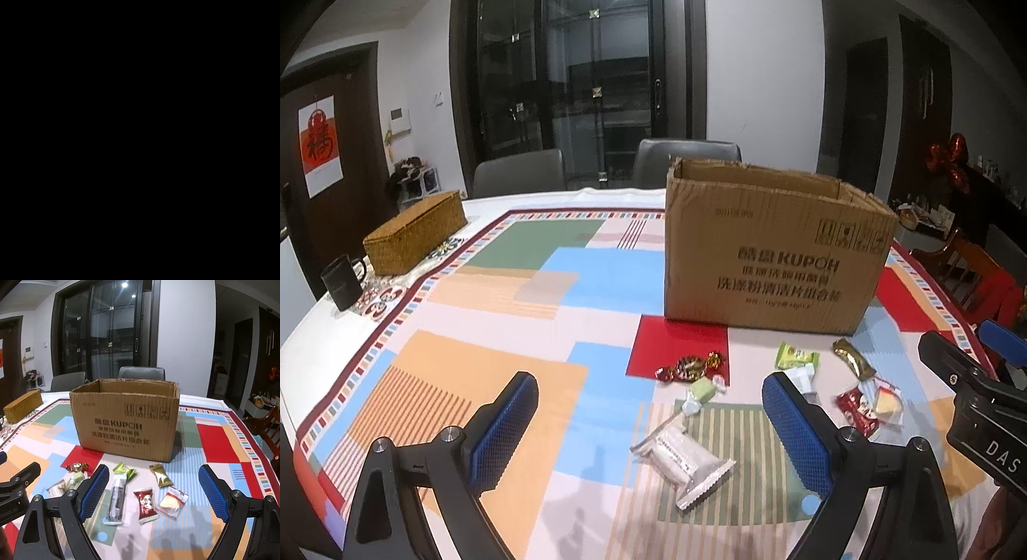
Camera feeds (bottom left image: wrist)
Q1. Where along the depth axis is the point at x=192, y=414, counting from the camera (cm)?
A1. 49.5 cm

Q2. Estimate how far from the lens the red-gold candy @ x=78, y=466 is. (in cm)
A2. 25.7 cm

Q3. Which is nearer to us in this shot, the green packet @ x=124, y=470 or the red packet @ x=147, y=502?
A3. the red packet

